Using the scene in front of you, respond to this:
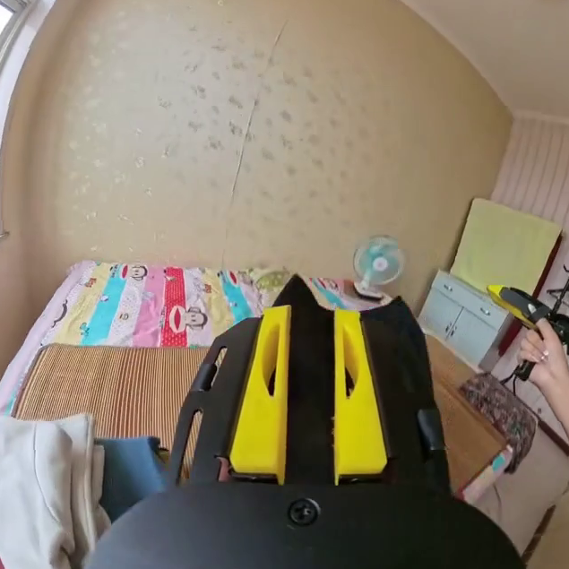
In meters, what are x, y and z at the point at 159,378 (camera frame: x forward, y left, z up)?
(0.680, 0.385, -0.269)

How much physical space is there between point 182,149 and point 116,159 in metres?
0.382

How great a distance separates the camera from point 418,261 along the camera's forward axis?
2.248 m

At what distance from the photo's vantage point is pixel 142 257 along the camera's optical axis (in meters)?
1.474

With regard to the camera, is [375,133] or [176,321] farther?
[375,133]

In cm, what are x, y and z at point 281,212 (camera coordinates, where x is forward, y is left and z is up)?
(169.7, 2.4, 48.7)

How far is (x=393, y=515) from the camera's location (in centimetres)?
3.6

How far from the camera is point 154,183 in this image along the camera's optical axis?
1.327 metres

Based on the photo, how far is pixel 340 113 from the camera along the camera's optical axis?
4.930 ft

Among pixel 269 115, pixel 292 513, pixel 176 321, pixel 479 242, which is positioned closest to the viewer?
pixel 292 513

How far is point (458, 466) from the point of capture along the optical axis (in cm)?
58.2

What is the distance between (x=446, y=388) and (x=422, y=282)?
1.631 metres

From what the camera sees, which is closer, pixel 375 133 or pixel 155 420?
pixel 155 420

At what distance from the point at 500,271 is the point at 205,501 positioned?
271.8 centimetres

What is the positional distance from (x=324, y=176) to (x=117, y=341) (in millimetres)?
1556

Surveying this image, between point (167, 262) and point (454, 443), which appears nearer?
point (454, 443)

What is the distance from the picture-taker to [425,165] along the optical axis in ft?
6.044

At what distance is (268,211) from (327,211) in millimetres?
432

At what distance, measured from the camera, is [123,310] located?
944mm

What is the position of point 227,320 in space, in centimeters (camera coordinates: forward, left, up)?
(112.6, 26.1, -15.7)

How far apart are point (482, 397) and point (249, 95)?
2.088 metres

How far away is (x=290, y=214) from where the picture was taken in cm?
171.9

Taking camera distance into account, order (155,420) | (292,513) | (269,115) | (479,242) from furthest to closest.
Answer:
(479,242) > (269,115) > (155,420) > (292,513)
